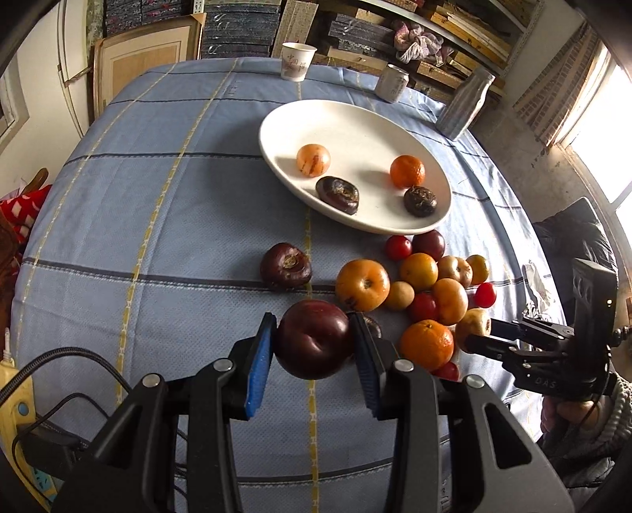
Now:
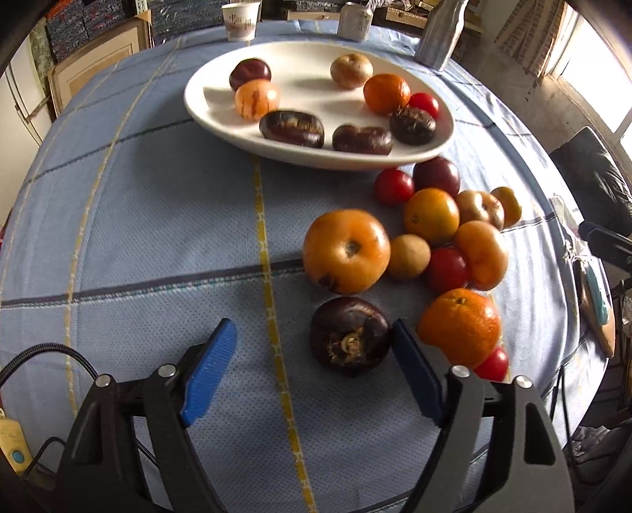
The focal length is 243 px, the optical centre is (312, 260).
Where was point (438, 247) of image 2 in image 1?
[420, 292]
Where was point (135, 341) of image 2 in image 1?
[202, 322]
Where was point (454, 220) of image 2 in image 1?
[434, 276]
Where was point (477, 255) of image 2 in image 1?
[445, 301]
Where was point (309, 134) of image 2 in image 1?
[350, 201]
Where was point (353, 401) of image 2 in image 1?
[353, 382]
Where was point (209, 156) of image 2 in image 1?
[271, 195]
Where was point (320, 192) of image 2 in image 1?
[348, 242]
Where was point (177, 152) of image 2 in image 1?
[244, 184]
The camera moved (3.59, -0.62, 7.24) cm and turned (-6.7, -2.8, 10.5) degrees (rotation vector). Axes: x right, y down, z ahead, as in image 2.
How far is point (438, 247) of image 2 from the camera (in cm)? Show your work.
In image 1: (420, 292)
Lens distortion: too large to triangulate
Depth ≈ 13.7 cm
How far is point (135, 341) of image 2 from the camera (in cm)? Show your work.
In image 1: (202, 322)
Lens distortion: too large to triangulate
Depth ≈ 11.0 cm
